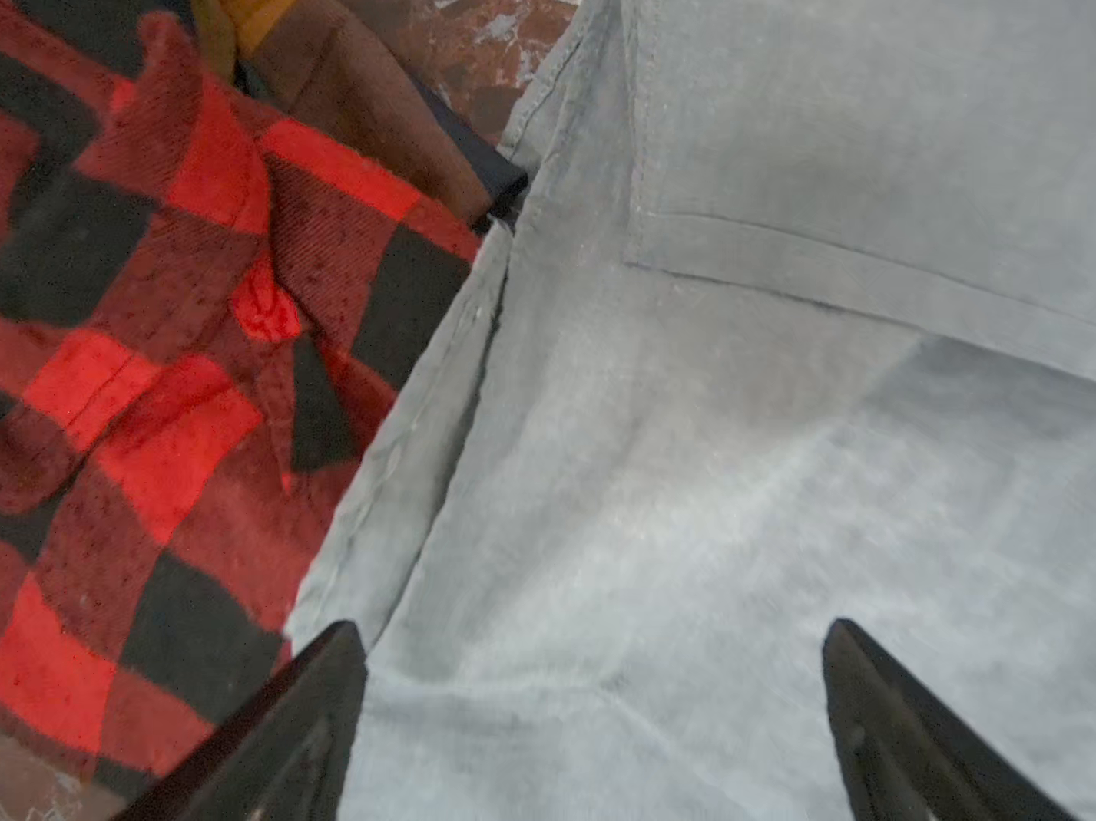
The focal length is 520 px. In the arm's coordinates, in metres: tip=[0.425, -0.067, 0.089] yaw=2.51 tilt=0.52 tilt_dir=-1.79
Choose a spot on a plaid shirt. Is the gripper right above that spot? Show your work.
Plaid shirt: at (97, 378)
Where the gripper would land: (638, 531)
Gap right in the picture ≈ -0.127 m
Gap up in the picture ≈ 0.047 m
Picture right, in the arm's axes = (cos(yaw), sin(yaw)) = (cos(2.51), sin(2.51)) = (-0.807, 0.590)
Picture up, in the arm's axes = (-sin(yaw), cos(yaw)) = (-0.590, -0.807)
Move = gap right × picture right + gap up × picture up = -0.127 × (-0.807, 0.590) + 0.047 × (-0.590, -0.807) = (0.075, -0.113) m
New position = tip + move = (0.425, -0.067) + (0.075, -0.113) = (0.500, -0.180) m
Distance to move = √(0.075² + (-0.113)²) = 0.136 m
Lined up (within 0.02 m)? 0.136 ≥ 0.02, so no
